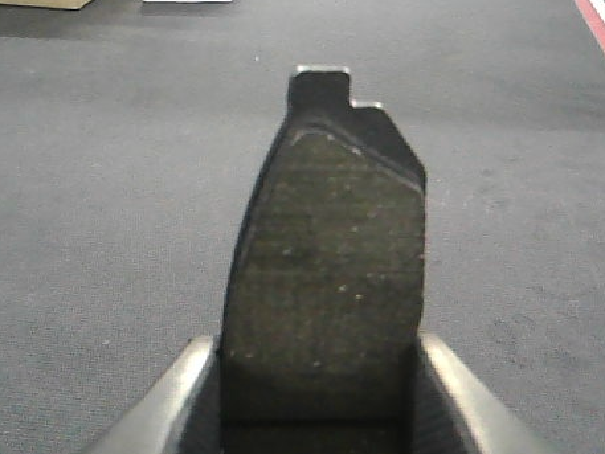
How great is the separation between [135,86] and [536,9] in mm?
619

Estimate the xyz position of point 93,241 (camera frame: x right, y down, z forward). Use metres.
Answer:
(-0.169, 0.012, 0.535)

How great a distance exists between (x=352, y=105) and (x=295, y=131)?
0.012m

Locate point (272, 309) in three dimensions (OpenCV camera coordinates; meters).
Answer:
(-0.005, 0.015, 0.118)

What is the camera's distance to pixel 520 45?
2.899 feet

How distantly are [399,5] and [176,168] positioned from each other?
552mm

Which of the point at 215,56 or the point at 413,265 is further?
the point at 215,56

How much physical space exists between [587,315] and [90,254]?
0.375 metres

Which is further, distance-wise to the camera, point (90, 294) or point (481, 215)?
point (481, 215)

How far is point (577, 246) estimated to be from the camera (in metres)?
0.529

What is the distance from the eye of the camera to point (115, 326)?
0.458 meters

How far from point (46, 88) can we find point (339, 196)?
2.439ft

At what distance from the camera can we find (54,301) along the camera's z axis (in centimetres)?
47.9

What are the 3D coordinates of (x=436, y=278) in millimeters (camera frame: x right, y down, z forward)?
(102, 39, 498)

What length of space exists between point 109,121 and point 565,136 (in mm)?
483

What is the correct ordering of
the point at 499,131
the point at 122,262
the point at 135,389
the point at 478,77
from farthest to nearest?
the point at 478,77
the point at 499,131
the point at 122,262
the point at 135,389

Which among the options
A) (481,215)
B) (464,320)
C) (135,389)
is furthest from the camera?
(481,215)

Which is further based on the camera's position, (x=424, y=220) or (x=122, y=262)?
(x=122, y=262)

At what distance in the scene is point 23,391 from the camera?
41.3cm

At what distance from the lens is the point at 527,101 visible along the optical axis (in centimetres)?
75.1

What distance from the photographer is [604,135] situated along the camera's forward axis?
2.239 feet

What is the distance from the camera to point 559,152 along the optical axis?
25.70 inches

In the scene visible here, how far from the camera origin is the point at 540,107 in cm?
73.6
